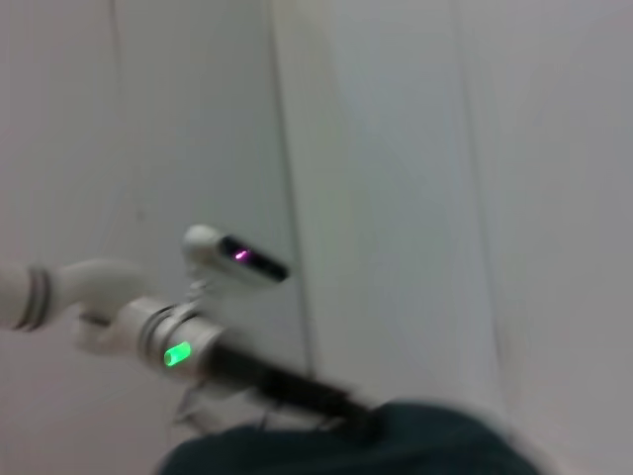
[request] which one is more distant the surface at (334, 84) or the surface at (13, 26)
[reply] surface at (13, 26)
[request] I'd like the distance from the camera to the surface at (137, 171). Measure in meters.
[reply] 1.4
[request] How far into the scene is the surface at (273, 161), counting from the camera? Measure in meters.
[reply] 1.5
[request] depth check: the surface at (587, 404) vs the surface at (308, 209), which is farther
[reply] surface at (308, 209)
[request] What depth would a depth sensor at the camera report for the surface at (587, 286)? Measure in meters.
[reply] 0.6
